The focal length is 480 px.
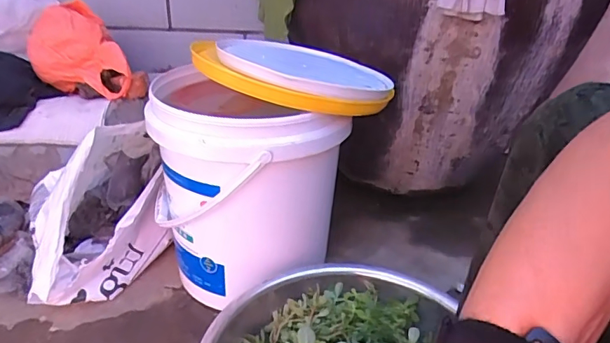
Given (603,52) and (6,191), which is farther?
(603,52)

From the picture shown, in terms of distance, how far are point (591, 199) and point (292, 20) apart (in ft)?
2.383

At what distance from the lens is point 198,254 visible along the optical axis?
2.348 ft

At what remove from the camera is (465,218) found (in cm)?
102.5

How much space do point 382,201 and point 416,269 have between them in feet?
0.797

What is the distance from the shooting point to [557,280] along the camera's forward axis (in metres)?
0.251

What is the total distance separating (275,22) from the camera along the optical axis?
0.939m

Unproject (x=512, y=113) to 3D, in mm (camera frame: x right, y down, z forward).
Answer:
(384, -108, 890)

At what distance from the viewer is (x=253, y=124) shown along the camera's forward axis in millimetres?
587

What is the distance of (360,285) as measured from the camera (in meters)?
0.689

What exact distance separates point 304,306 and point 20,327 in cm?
43.2

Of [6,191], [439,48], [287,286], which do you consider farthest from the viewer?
[6,191]

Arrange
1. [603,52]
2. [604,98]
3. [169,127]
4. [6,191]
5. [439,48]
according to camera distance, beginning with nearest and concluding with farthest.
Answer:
[604,98], [169,127], [439,48], [6,191], [603,52]

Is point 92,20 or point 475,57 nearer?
point 475,57

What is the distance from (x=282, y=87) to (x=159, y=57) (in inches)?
36.16

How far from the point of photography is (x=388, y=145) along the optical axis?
3.123 feet

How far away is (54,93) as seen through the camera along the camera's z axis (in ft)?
3.714

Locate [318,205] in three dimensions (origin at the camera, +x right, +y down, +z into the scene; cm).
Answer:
(2.0, 5.0, 71.3)

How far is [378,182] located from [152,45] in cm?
76.6

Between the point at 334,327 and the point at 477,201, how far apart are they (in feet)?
1.990

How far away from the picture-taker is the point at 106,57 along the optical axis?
1.098 metres

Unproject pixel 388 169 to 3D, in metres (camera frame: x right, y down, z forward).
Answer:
(0.176, -0.004, 1.017)

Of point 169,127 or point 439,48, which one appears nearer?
point 169,127
